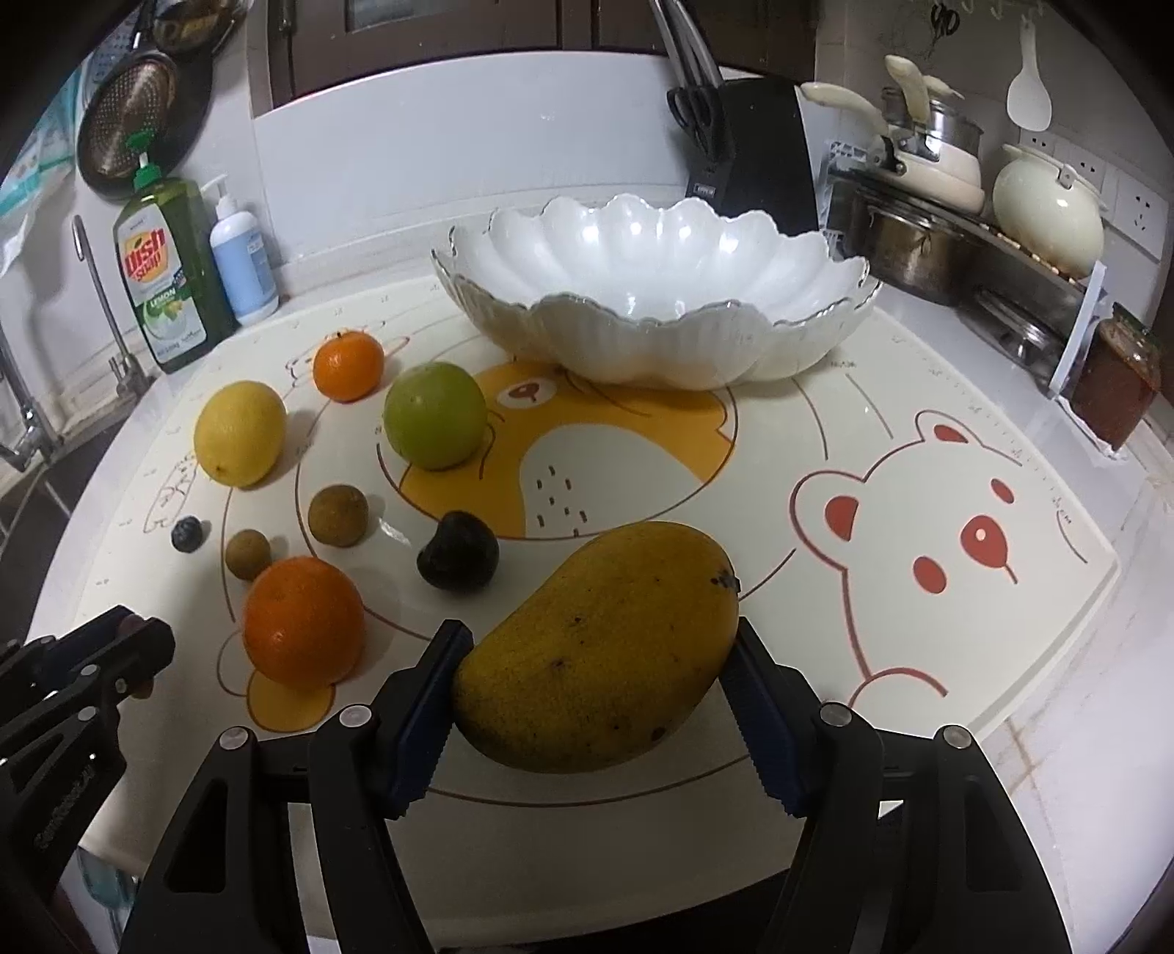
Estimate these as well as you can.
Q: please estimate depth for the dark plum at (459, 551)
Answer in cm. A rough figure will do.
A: 15 centimetres
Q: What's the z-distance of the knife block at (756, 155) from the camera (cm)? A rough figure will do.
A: 36 centimetres
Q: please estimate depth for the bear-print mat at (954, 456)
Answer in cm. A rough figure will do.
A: 21 centimetres
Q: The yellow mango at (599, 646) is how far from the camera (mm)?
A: 89 millimetres
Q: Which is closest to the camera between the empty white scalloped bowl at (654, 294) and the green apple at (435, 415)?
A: the green apple
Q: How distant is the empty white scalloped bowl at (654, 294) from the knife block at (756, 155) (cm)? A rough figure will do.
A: 25 centimetres
